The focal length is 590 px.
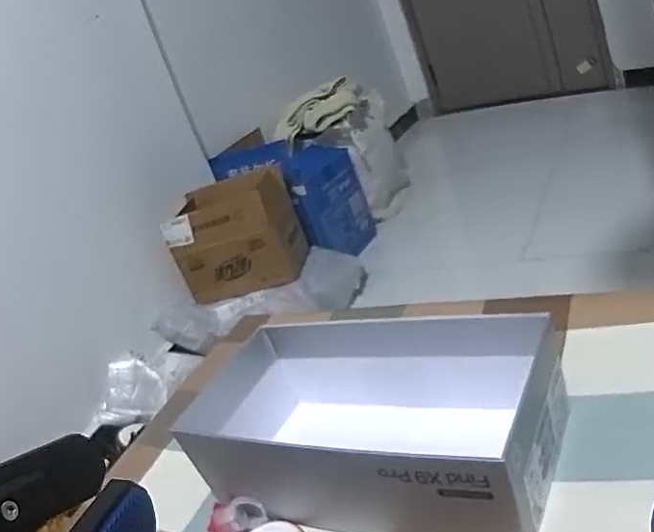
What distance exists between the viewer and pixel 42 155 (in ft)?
3.655

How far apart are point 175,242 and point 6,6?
651mm

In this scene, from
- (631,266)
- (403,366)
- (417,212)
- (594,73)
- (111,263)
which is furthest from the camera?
(594,73)

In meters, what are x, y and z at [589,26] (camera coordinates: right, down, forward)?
(1.045, -1.012, 2.137)

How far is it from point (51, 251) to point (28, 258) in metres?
0.058

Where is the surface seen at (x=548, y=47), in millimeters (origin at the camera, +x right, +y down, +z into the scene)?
(907, -943, 2276)

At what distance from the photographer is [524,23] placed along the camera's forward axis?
2.268 metres

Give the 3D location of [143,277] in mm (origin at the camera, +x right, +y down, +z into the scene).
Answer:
(-421, 20, 1314)

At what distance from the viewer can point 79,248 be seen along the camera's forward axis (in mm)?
1177

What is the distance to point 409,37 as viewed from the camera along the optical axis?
2514 millimetres

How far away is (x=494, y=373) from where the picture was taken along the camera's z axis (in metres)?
0.298

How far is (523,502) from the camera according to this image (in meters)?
0.210

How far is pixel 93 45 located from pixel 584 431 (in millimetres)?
1301

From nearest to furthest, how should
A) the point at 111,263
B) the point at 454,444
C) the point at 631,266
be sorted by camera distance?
the point at 454,444 → the point at 631,266 → the point at 111,263

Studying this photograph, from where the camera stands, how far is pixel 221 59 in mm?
1598

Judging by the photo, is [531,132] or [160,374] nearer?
[160,374]

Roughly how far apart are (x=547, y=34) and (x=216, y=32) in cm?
142.7

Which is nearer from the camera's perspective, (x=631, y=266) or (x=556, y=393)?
(x=556, y=393)

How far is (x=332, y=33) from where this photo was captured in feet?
6.942

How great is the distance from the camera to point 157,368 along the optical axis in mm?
1195

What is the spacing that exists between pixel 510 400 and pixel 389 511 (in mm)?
99

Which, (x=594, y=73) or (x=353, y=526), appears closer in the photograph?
(x=353, y=526)

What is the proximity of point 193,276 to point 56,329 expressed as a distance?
0.336 metres
